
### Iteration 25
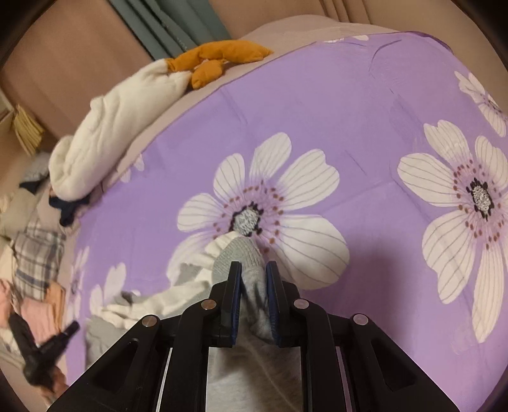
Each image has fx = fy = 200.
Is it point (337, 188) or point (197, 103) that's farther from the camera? Point (197, 103).
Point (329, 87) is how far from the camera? 24.8 centimeters.

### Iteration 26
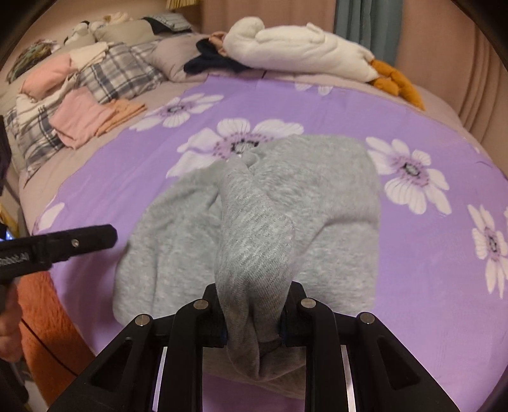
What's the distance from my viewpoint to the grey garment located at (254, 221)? 8.5 centimeters.
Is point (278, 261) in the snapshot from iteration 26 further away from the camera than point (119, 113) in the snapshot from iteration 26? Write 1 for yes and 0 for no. 0
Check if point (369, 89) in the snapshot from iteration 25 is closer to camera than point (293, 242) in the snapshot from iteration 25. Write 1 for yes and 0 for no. 0
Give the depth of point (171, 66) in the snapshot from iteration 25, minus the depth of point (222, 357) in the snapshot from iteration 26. 30.5 centimeters.
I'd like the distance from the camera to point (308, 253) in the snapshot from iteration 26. 12.2 centimeters.
